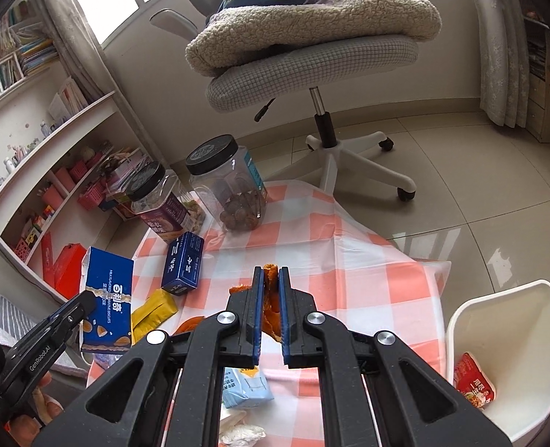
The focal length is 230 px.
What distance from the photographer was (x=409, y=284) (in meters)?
0.248

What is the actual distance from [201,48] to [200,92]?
850 millimetres

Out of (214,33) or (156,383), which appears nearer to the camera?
(156,383)

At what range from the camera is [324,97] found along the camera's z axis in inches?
39.93

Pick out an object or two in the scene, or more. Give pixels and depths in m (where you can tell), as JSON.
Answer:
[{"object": "checked table", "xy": [364, 273], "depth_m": 0.282}, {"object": "red wrapper", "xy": [474, 383]}, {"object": "light blue carton", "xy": [245, 386], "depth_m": 0.192}, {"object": "white trash bin", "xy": [529, 309]}, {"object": "blue biscuit packet", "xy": [108, 302], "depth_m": 0.164}]

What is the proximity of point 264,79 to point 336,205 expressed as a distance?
269 mm

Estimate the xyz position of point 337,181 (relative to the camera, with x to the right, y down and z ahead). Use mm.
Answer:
(237, -158, 823)

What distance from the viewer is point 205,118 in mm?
1144

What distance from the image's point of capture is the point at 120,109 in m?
0.980

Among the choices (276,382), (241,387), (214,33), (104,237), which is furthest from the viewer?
(104,237)

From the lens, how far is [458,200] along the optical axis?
56.4 cm

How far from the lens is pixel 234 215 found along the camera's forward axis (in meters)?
0.409

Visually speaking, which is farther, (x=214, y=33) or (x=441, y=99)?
(x=441, y=99)

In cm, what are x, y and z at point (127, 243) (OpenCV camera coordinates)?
(-87.3, 12.5, 112.7)

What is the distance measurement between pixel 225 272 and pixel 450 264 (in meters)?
0.407

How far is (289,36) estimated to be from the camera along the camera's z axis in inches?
11.51

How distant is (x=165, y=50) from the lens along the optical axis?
816mm

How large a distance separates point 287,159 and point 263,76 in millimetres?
749
